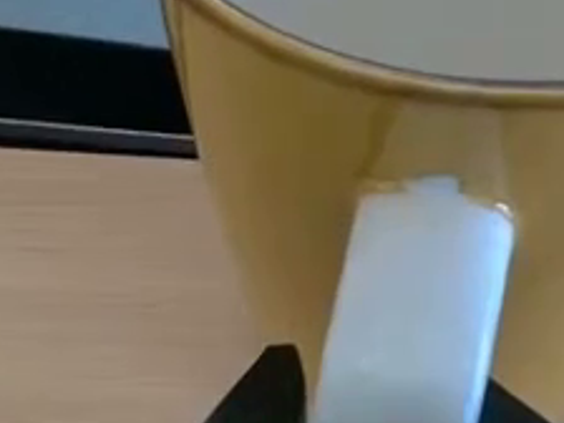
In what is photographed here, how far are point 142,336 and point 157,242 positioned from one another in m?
0.027

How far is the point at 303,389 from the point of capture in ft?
0.290

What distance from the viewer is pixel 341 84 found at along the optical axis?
0.088m

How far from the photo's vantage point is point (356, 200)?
9.6cm

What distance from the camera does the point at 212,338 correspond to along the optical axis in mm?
201

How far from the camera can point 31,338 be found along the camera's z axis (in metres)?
0.200

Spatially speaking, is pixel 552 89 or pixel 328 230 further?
pixel 328 230

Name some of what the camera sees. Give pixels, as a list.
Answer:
- cream-yellow mug (514,69)

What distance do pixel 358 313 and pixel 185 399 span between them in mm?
120

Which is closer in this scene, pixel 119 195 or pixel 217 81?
pixel 217 81

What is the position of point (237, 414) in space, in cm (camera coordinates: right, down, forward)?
(-0.4, 2.0, 8.0)

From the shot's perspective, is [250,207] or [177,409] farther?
[177,409]

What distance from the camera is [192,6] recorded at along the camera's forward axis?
0.322 ft

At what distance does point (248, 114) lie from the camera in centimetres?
10.1

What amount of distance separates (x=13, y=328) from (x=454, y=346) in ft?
0.488

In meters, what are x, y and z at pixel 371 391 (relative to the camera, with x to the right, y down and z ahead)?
(0.008, 0.017, 0.077)

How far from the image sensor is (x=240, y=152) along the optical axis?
10.8 centimetres

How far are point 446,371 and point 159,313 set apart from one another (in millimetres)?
136
